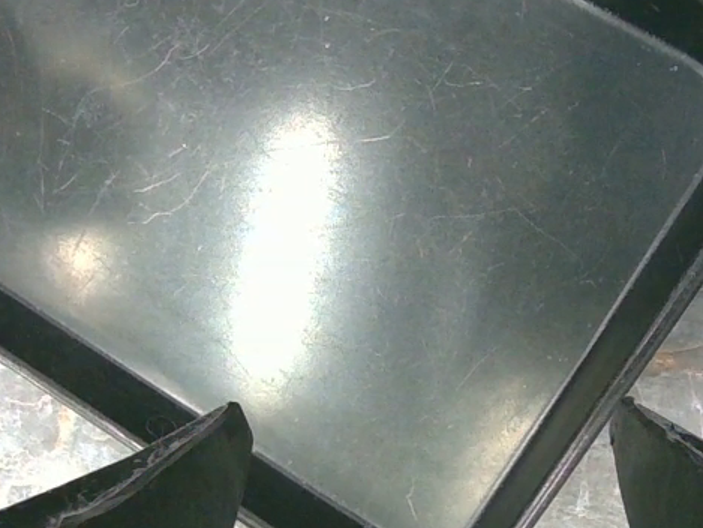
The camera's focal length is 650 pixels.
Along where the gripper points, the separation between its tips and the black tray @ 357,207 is 112 mm.
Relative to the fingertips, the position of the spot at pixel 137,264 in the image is higher.
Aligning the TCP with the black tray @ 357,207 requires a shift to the left.
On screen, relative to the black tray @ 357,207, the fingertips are lower.
